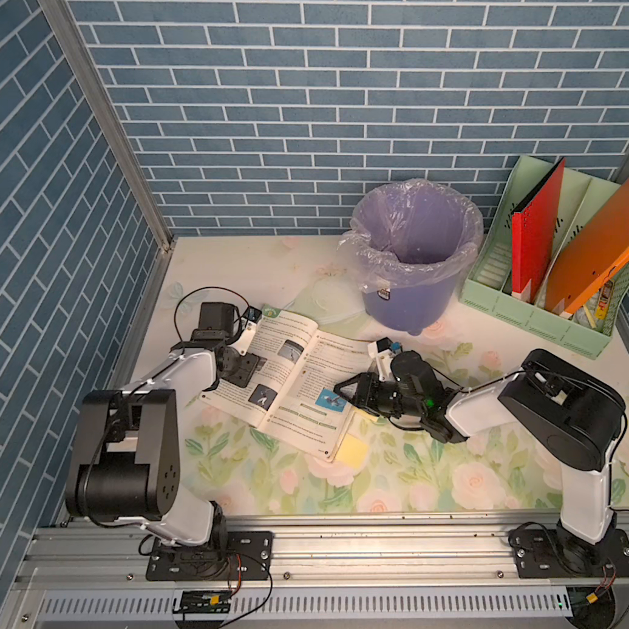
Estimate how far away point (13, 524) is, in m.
0.723
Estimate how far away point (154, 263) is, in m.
1.229
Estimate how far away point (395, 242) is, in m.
1.044
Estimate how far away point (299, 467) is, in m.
0.851
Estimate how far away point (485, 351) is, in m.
1.010
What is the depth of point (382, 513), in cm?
80.7
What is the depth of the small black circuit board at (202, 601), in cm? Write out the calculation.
Endpoints: (172, 601), (232, 601)
Actual size ≈ 9.3 cm
Apparent size = 232 − 172 = 60 px
Focal length ≈ 450 px
Distance from the camera = focal length × actual size / apparent size = 450 × 9.3 / 60 = 69.8 cm
